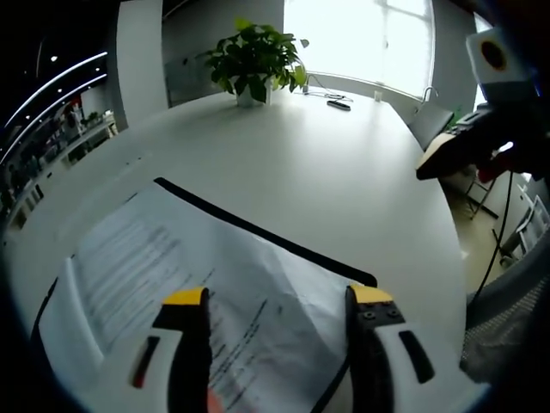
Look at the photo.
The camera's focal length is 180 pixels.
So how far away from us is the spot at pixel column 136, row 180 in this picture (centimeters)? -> 24.6 cm.
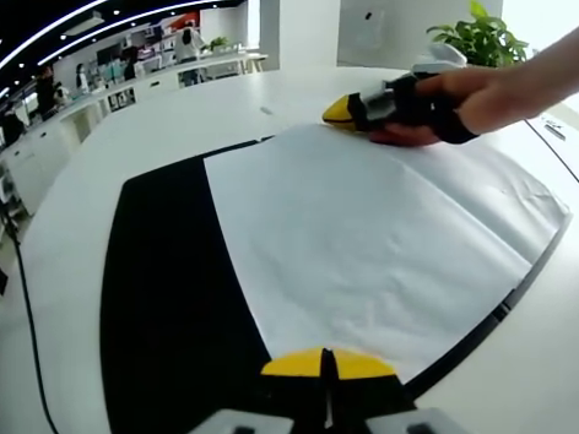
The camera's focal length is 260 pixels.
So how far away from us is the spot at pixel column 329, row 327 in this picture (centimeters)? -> 12.7 cm.
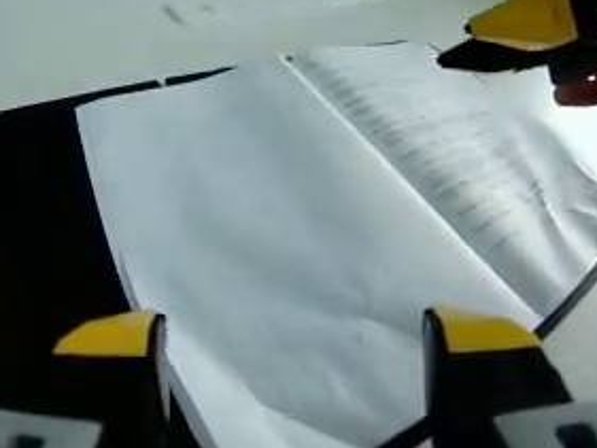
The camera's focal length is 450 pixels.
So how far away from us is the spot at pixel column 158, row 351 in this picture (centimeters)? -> 9.9 cm.
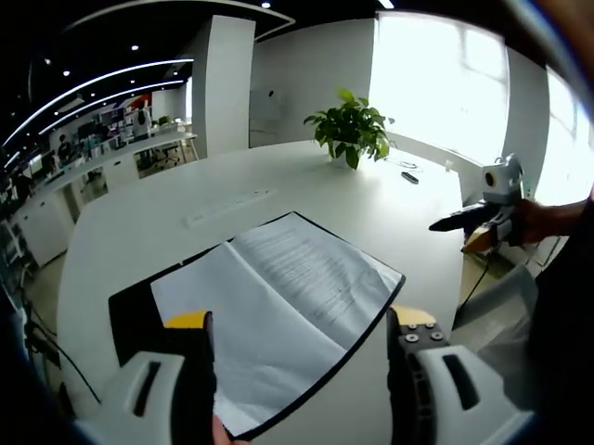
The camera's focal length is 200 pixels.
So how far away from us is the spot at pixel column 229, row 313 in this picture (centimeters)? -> 25.1 cm.
